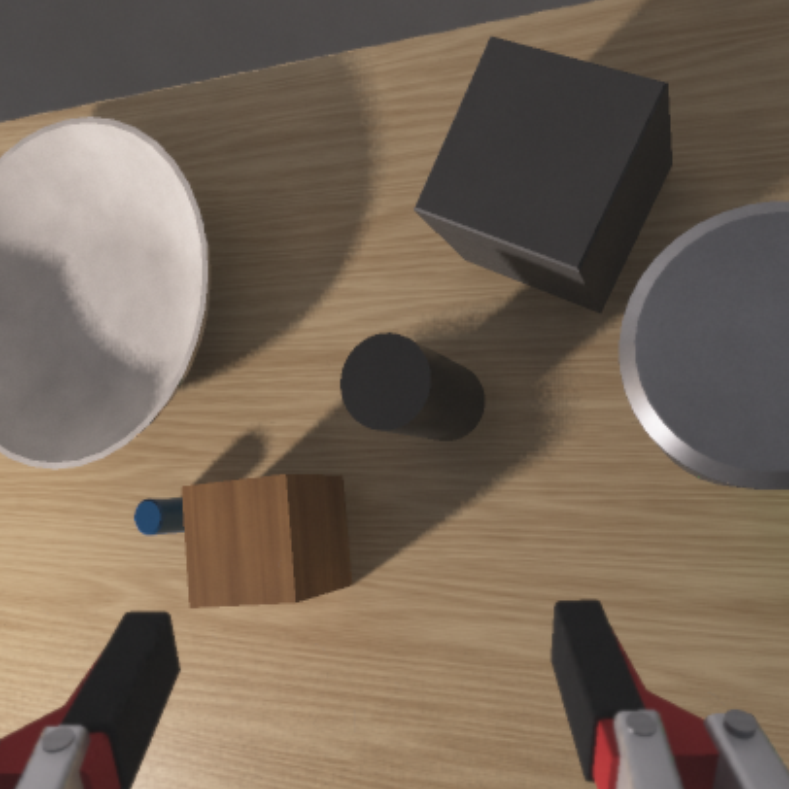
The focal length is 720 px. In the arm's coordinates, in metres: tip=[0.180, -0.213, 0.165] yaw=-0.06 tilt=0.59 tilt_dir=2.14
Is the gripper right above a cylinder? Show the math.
Cylinder: pixel (411, 389)
Spot straight below the gripper: (532, 556)
Offset right in the picture ≈ -0.025 m
Offset up in the picture ≈ 0.063 m
Picture right, in the arm's axes = (cos(yaw), sin(yaw)) = (cos(-0.06), sin(-0.06)) = (0.998, -0.060)
Picture up, in the arm's axes = (-sin(yaw), cos(yaw)) = (0.060, 0.998)
Move = offset right × picture right + offset up × picture up = -0.025 × (0.998, -0.060) + 0.063 × (0.060, 0.998) = (-0.021, 0.064) m
New position = tip + move = (0.180, -0.213) + (-0.021, 0.064) = (0.159, -0.149) m
Length of the move = √((-0.021)² + 0.064²) = 0.067 m
Lined up (within 0.02 m)? 0.067 ≥ 0.02, so no
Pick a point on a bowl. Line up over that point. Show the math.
Bowl: pixel (72, 292)
Spot straight below the gripper: (532, 556)
Offset right in the picture ≈ -0.245 m
Offset up in the picture ≈ 0.139 m
Picture right, in the arm's axes = (cos(yaw), sin(yaw)) = (cos(-0.06), sin(-0.06)) = (0.998, -0.060)
Picture up, in the arm's axes = (-sin(yaw), cos(yaw)) = (0.060, 0.998)
Move = offset right × picture right + offset up × picture up = -0.245 × (0.998, -0.060) + 0.139 × (0.060, 0.998) = (-0.236, 0.153) m
New position = tip + move = (0.180, -0.213) + (-0.236, 0.153) = (-0.056, -0.060) m
Length of the move = √((-0.236)² + 0.153²) = 0.281 m
Lined up before the move (within 0.02 m)? 0.281 ≥ 0.02, so no
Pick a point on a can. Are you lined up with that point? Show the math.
Can: pixel (780, 344)
Spot straight below the gripper: (532, 556)
Offset right in the picture ≈ 0.083 m
Offset up in the picture ≈ 0.059 m
Picture right, in the arm's axes = (cos(yaw), sin(yaw)) = (cos(-0.06), sin(-0.06)) = (0.998, -0.060)
Picture up, in the arm's axes = (-sin(yaw), cos(yaw)) = (0.060, 0.998)
Move = offset right × picture right + offset up × picture up = 0.083 × (0.998, -0.060) + 0.059 × (0.060, 0.998) = (0.086, 0.054) m
New position = tip + move = (0.180, -0.213) + (0.086, 0.054) = (0.266, -0.159) m
Length of the move = √(0.086² + 0.054²) = 0.102 m
Lined up (within 0.02 m)? 0.102 ≥ 0.02, so no
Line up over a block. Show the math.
Block: pixel (265, 539)
Spot straight below the gripper: (532, 556)
Offset right in the picture ≈ -0.096 m
Offset up in the picture ≈ 0.010 m
Picture right, in the arm's axes = (cos(yaw), sin(yaw)) = (cos(-0.06), sin(-0.06)) = (0.998, -0.060)
Picture up, in the arm's axes = (-sin(yaw), cos(yaw)) = (0.060, 0.998)
Move = offset right × picture right + offset up × picture up = -0.096 × (0.998, -0.060) + 0.010 × (0.060, 0.998) = (-0.095, 0.016) m
New position = tip + move = (0.180, -0.213) + (-0.095, 0.016) = (0.085, -0.197) m
Length of the move = √((-0.095)² + 0.016²) = 0.096 m
Lined up before the move (within 0.02 m)? 0.096 ≥ 0.02, so no
